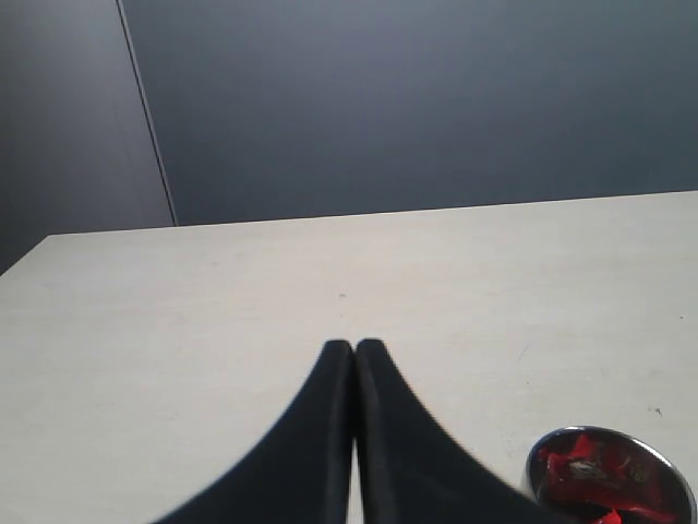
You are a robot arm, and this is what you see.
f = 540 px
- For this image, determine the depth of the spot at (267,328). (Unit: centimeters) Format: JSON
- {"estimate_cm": 51.1}
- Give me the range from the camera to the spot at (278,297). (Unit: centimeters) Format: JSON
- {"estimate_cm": 55.8}
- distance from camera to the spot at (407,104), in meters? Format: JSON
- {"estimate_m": 0.936}
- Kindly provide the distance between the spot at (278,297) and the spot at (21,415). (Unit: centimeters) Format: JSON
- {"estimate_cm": 24.0}
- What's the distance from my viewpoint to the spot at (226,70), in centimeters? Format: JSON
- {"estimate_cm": 91.4}
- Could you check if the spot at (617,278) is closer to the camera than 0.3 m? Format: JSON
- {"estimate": false}
